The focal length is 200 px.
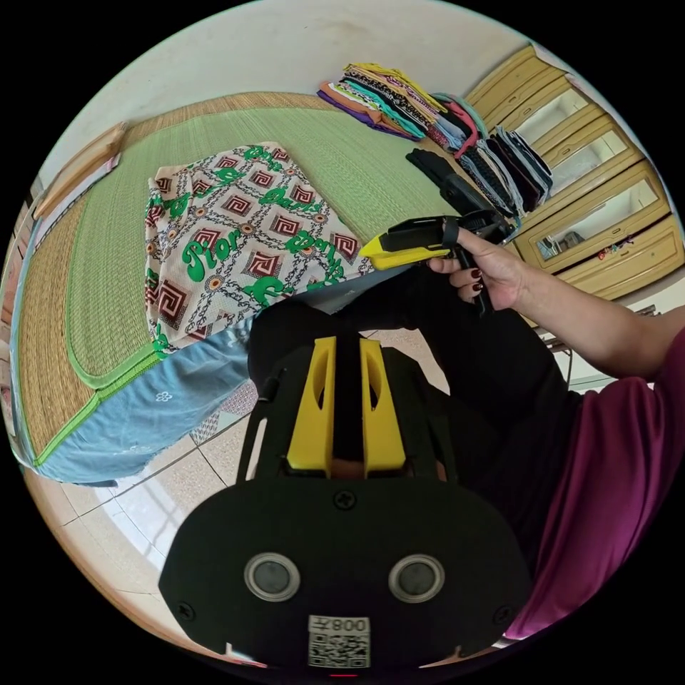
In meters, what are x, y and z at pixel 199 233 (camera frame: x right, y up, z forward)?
(-0.252, 0.196, 0.253)

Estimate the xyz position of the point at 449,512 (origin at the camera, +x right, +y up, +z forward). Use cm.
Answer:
(3.0, -4.8, 4.2)

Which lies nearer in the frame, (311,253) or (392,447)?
(392,447)

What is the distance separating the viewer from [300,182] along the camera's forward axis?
1.198 feet

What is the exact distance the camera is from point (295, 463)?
62 millimetres

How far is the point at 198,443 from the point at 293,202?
117.6 centimetres

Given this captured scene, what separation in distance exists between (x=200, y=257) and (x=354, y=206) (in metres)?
0.37

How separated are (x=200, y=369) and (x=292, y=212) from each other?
360 mm

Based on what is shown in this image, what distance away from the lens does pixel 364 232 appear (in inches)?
16.02

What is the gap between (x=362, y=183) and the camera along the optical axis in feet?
1.51

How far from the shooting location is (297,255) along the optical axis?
32.0cm

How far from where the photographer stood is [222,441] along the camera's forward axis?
0.88m

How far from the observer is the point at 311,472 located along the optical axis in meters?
0.06

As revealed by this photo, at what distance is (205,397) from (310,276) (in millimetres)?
341

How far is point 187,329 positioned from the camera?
23.8cm

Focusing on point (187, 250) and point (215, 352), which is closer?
point (187, 250)

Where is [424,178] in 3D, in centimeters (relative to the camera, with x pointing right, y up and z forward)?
(33.2, 72.5, 63.1)

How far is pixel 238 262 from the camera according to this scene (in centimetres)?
27.7

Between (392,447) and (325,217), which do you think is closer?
(392,447)

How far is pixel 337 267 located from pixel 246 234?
0.580 feet

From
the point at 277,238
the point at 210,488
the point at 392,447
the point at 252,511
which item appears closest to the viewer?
the point at 252,511

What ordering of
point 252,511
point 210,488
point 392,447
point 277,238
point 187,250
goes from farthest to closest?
point 210,488 → point 277,238 → point 187,250 → point 392,447 → point 252,511

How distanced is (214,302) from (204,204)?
22.3cm
